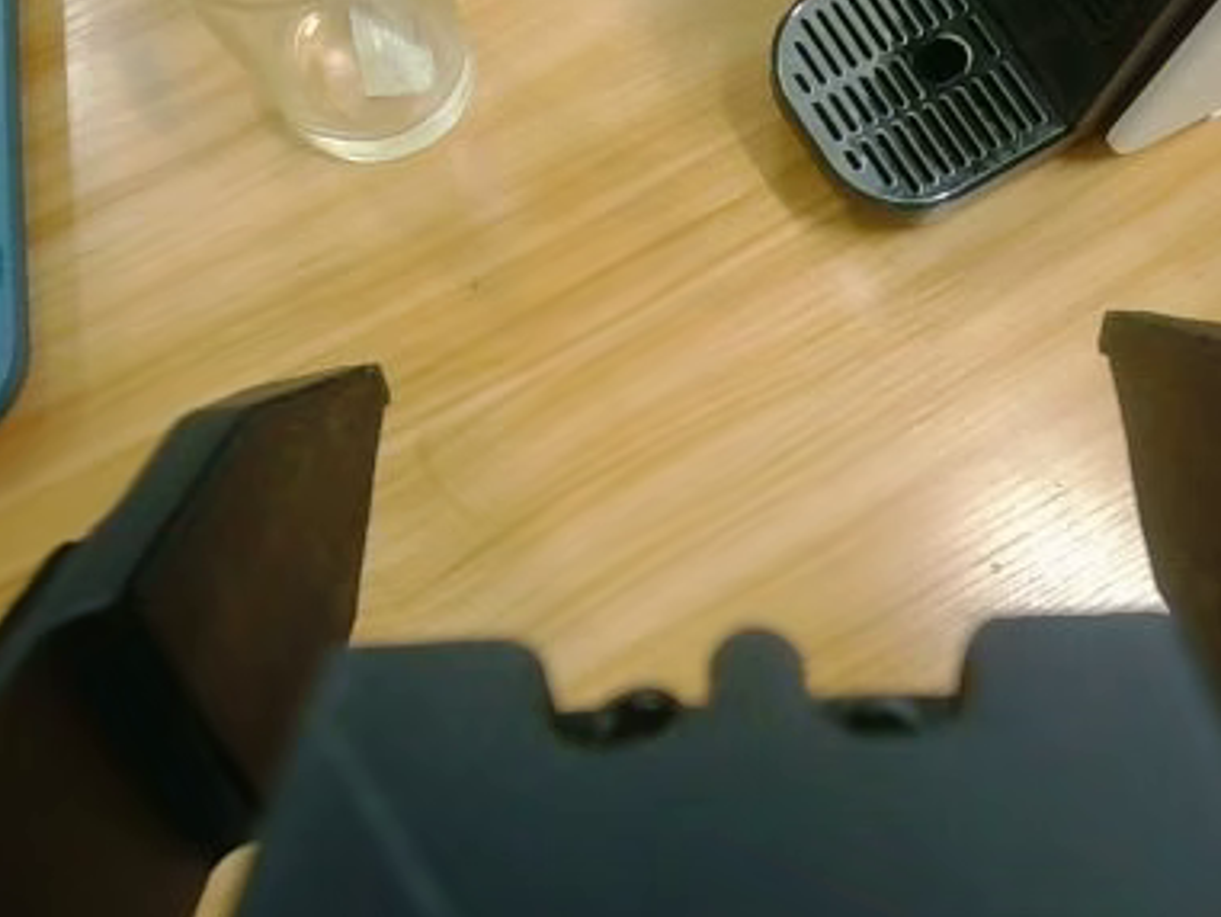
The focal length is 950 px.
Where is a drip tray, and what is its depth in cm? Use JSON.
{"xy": [905, 88], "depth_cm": 30.3}
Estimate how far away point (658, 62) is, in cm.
32.5
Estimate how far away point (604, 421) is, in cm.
29.8
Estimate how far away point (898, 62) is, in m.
0.303
